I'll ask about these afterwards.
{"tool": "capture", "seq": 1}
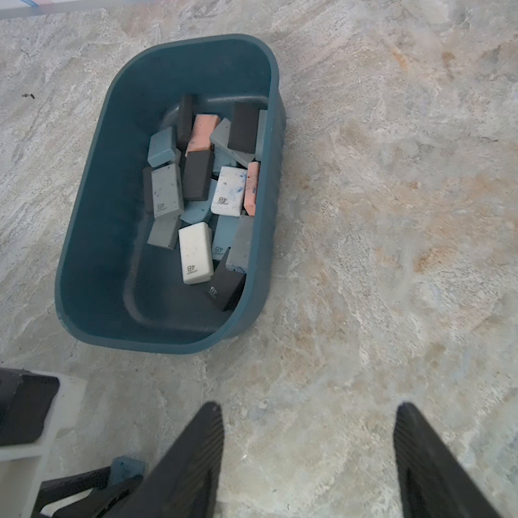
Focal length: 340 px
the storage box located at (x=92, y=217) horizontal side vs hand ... Left.
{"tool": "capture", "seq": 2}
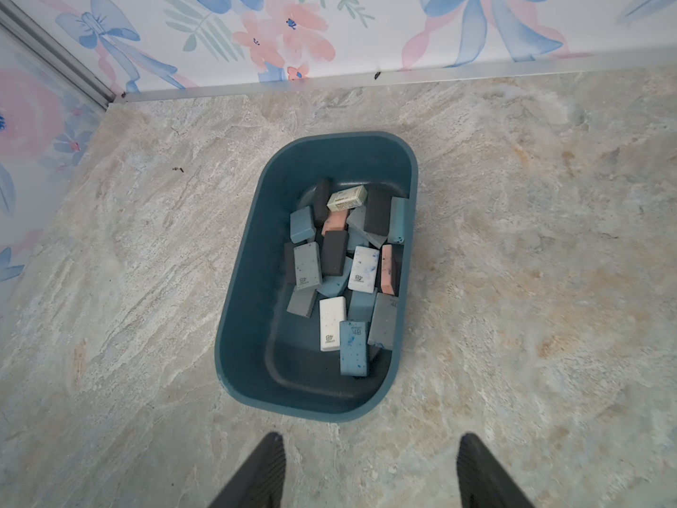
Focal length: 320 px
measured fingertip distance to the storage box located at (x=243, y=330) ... 242 millimetres.
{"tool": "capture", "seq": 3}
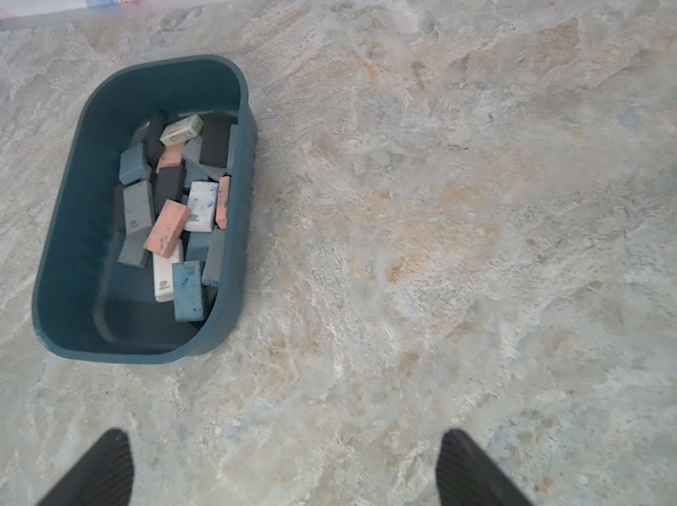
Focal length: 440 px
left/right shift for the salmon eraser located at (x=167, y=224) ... 104 millimetres to the left.
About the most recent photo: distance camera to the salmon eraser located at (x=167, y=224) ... 370 millimetres.
